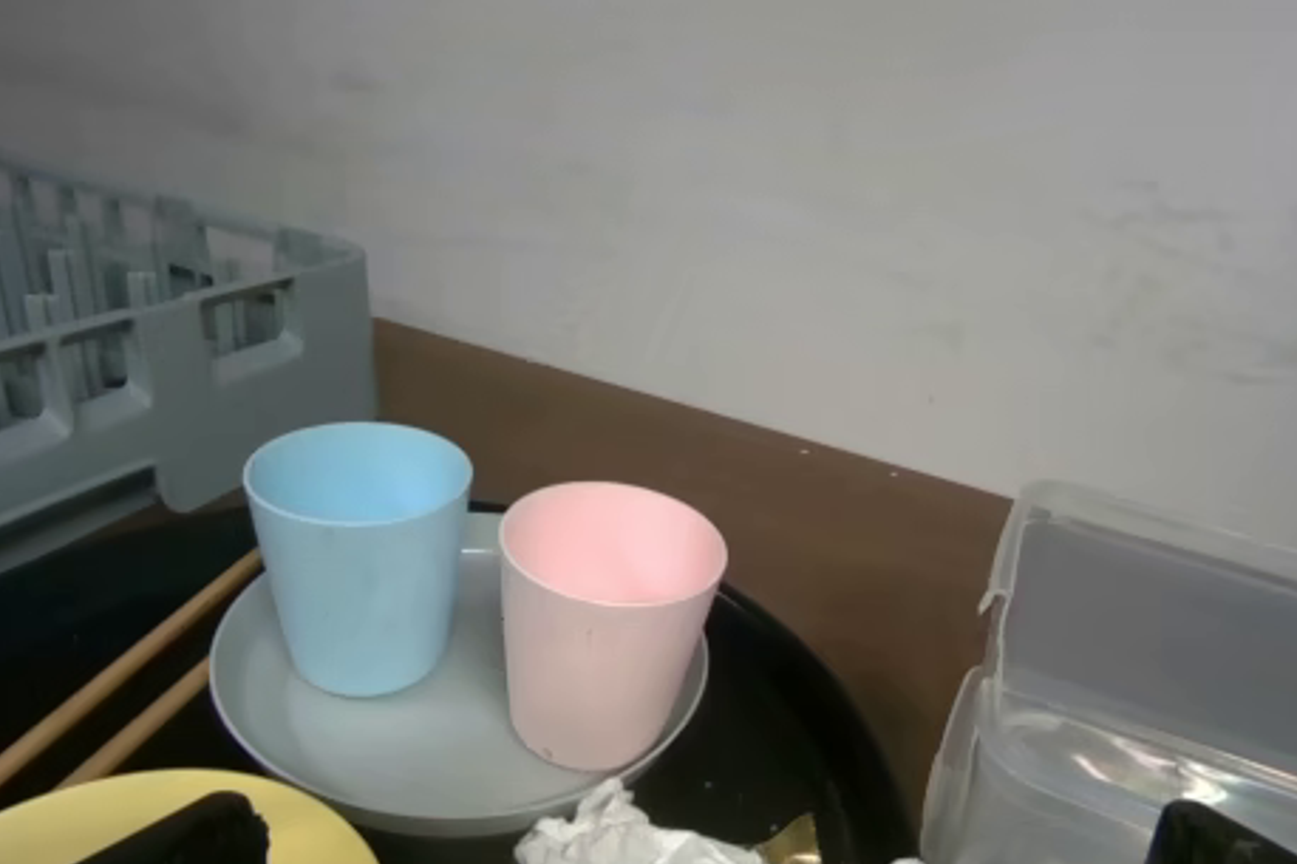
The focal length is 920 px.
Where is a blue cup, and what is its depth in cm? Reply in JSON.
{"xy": [358, 482], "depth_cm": 35.3}
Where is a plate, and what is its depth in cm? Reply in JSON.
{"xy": [414, 754], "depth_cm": 33.0}
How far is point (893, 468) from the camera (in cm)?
62.6
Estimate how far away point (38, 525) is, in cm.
38.3
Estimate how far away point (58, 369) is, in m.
0.37
